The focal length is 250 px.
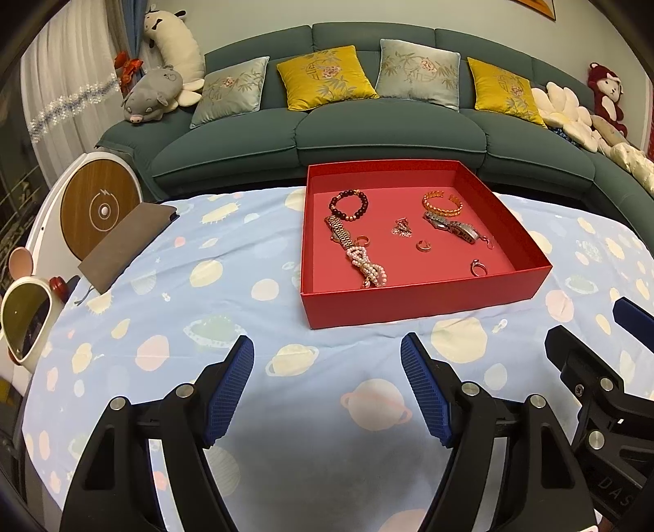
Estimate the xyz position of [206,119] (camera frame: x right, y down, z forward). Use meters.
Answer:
(-0.623, -0.794, 1.010)

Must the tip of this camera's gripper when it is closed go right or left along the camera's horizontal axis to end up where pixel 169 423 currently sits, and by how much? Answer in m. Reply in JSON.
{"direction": "left", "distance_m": 0.044}

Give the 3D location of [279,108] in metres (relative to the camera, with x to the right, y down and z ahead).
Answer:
(-0.228, -0.773, 0.982)

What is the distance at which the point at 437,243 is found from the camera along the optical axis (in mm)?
277

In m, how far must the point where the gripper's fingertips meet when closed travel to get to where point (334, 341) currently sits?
0.080

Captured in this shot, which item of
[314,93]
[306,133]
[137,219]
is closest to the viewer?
[137,219]

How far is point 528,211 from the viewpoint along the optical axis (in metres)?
0.310

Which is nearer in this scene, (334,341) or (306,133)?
(334,341)

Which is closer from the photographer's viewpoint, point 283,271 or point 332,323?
point 332,323

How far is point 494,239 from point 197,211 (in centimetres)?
45.6

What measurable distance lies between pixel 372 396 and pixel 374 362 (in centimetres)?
2.8

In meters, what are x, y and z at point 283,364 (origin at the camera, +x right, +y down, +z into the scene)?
(-0.037, 0.073, 0.196)

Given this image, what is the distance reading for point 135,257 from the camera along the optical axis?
0.323m

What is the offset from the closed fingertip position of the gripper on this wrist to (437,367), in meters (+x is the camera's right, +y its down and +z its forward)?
(0.041, 0.000, -0.046)

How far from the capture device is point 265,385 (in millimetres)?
184

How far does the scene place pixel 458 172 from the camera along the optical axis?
33.5 centimetres

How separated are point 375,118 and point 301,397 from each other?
88.9 cm

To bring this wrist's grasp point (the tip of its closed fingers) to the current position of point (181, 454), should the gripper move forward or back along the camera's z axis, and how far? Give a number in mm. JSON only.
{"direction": "back", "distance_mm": 88}

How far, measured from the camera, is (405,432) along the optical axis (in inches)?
5.87

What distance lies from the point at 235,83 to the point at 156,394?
1.346m

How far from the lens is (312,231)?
0.303 m

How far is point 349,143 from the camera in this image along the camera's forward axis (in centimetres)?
76.7

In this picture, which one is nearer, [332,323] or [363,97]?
[332,323]

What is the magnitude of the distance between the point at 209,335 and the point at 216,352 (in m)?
0.023

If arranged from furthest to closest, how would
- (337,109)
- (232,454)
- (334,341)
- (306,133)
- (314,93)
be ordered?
(314,93)
(337,109)
(306,133)
(334,341)
(232,454)

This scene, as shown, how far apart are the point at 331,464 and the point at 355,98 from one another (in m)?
1.228

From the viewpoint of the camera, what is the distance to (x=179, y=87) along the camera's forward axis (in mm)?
889
